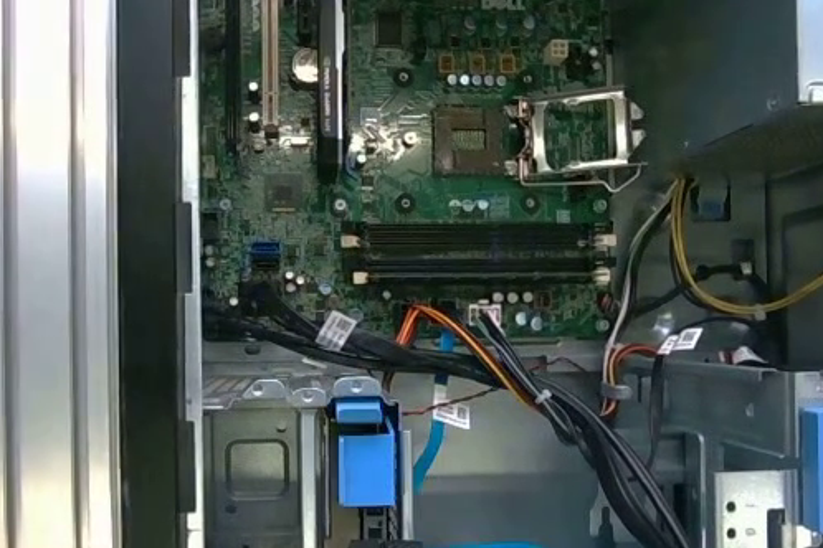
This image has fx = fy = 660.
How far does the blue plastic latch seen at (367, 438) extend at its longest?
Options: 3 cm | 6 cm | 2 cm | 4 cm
4 cm
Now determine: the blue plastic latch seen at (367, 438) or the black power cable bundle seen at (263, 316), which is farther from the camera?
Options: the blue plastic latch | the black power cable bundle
the black power cable bundle
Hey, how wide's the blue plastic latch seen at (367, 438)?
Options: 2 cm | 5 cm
2 cm
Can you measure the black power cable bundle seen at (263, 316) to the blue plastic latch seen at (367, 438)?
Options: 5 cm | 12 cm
12 cm
